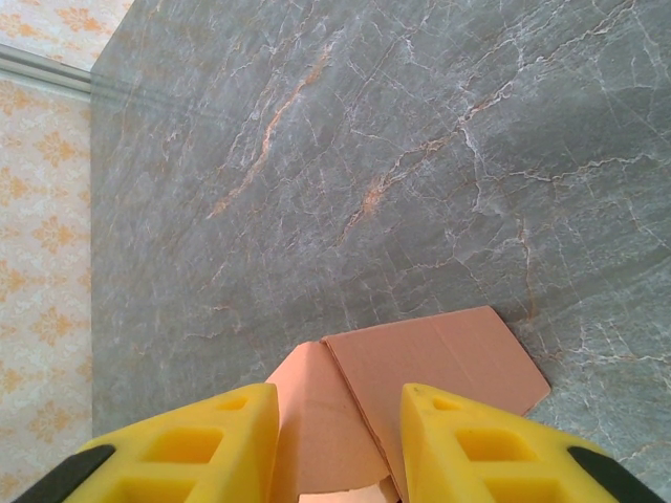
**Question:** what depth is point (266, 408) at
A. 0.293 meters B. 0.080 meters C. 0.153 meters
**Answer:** B

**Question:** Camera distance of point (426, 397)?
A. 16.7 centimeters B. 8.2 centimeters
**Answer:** B

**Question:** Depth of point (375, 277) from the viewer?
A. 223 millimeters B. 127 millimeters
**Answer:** A

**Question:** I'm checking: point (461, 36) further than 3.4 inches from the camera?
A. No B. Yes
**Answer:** B

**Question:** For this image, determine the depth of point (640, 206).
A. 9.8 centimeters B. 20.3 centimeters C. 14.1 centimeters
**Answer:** C

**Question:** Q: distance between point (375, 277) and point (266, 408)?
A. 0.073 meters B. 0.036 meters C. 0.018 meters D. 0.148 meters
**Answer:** D

